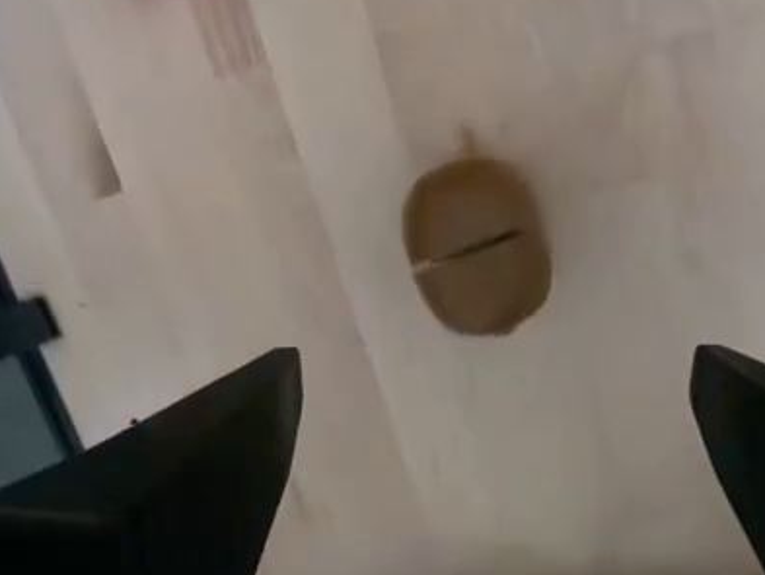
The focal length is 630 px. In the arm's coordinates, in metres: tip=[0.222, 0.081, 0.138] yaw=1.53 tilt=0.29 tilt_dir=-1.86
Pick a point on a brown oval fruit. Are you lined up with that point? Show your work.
Brown oval fruit: pixel (477, 250)
Going straight down, the gripper lands at: (568, 206)
Offset right in the picture ~ -0.027 m
Offset up in the picture ~ -0.009 m
Picture right, in the arm's axes = (cos(yaw), sin(yaw)) = (cos(1.53), sin(1.53)) = (0.041, 0.999)
Picture up, in the arm's axes = (-sin(yaw), cos(yaw)) = (-0.999, 0.041)
Move = offset right * picture right + offset up * picture up = -0.027 * (0.041, 0.999) + (-0.009) * (-0.999, 0.041) = (0.008, -0.027) m
Goal = tip + move = (0.222, 0.081) + (0.008, -0.027) = (0.230, 0.054) m
Length of the move = sqrt(0.008**2 + (-0.027)**2) = 0.028 m
Lined up (within 0.02 m)? 0.028 >= 0.02, so no
